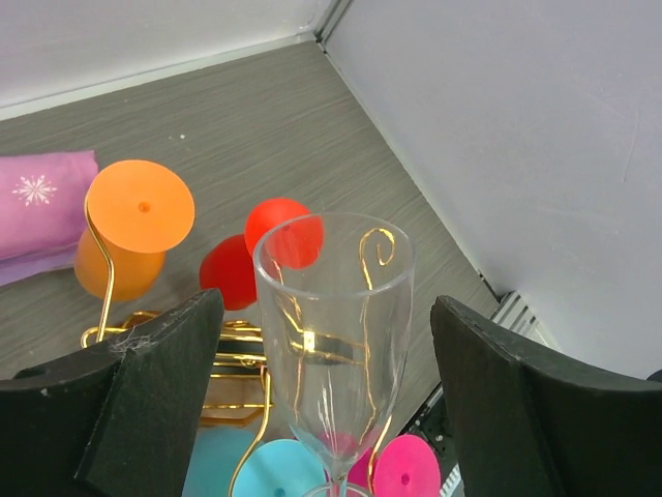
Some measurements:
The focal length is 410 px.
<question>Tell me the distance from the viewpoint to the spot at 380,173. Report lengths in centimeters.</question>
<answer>about 83 cm</answer>
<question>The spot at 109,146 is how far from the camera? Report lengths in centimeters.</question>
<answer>about 59 cm</answer>
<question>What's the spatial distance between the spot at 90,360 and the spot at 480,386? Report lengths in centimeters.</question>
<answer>about 9 cm</answer>
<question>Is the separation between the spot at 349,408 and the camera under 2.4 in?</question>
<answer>no</answer>
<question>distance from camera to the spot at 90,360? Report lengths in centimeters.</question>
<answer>about 8 cm</answer>
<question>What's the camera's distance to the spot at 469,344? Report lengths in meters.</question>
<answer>about 0.11 m</answer>
